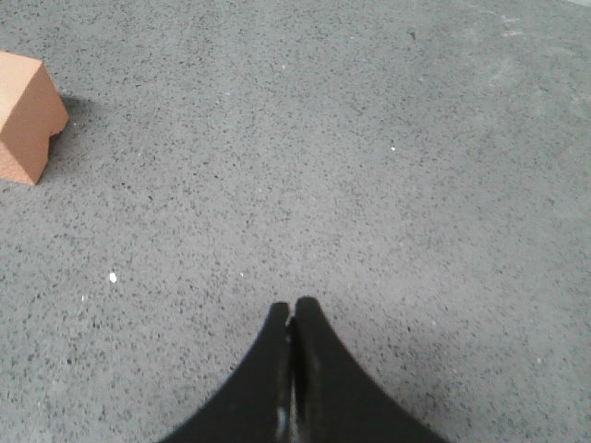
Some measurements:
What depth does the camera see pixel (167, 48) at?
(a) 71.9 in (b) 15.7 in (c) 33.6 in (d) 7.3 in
(b) 15.7 in
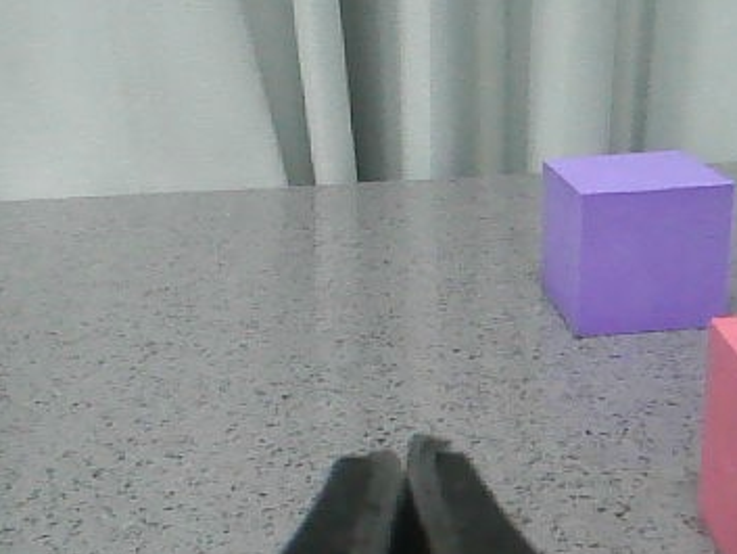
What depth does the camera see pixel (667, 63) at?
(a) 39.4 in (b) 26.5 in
(b) 26.5 in
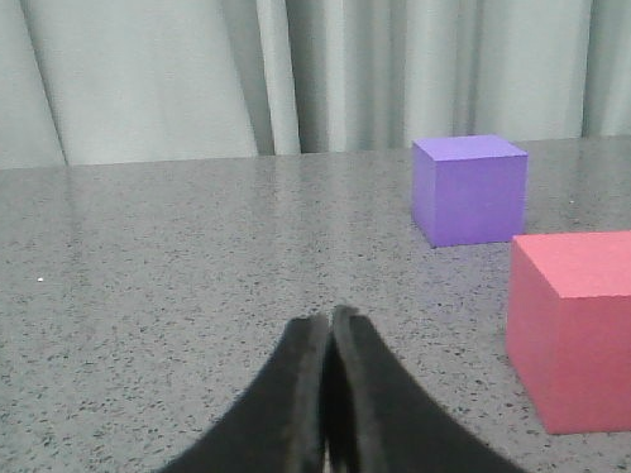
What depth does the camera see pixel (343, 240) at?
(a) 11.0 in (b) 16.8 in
(b) 16.8 in
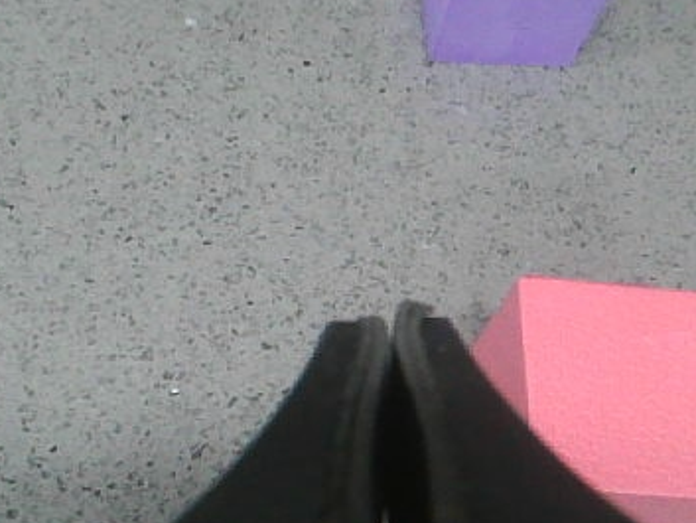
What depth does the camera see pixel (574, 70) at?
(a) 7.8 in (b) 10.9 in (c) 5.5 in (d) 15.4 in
(d) 15.4 in
